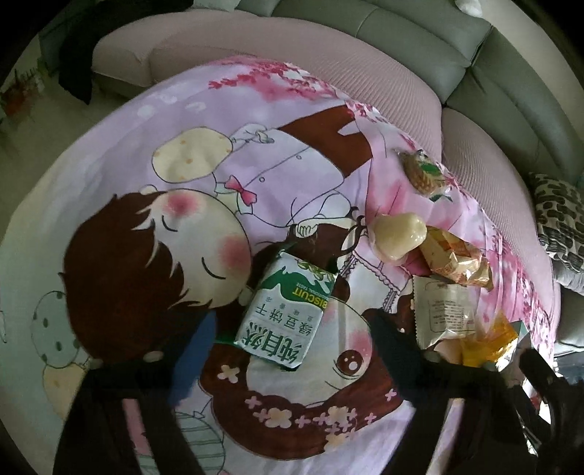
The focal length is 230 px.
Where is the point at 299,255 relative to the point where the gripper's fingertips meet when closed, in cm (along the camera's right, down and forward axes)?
(0.6, -3.2, 2.3)

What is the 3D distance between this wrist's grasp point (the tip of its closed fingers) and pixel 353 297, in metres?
0.052

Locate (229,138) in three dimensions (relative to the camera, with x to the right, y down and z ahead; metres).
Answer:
(-0.053, -0.096, 0.168)

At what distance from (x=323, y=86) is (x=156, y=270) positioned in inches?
11.76

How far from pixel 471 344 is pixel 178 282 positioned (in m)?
0.250

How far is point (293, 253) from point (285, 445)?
0.443ft

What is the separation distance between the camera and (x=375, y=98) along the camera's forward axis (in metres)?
0.301

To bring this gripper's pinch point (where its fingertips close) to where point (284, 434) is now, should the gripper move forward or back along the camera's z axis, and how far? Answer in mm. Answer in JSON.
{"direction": "back", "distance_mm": 20}

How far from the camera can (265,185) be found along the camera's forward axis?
159 millimetres

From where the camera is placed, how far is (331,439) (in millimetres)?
114

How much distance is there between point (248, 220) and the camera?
0.150 metres

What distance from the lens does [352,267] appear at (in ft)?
0.533

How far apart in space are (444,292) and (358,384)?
0.353ft

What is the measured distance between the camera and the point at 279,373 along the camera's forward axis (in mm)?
127

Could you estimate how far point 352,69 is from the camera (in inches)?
12.88

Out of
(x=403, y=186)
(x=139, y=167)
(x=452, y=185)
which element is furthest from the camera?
(x=452, y=185)

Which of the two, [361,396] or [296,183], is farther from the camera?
[296,183]

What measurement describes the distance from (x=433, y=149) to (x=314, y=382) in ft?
1.340

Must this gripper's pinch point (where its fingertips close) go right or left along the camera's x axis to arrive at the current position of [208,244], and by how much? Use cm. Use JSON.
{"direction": "left", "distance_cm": 5.4}

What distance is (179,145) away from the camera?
15.5 cm

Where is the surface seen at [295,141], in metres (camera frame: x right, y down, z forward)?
(0.004, -0.098, 0.183)

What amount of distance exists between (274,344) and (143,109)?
0.253 metres

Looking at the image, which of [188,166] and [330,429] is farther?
[188,166]

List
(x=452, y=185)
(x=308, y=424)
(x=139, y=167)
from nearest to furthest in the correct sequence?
(x=308, y=424), (x=139, y=167), (x=452, y=185)

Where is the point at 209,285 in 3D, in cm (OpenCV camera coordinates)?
(-5.1, 2.1, 13.3)

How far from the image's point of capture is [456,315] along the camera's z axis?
0.154 meters
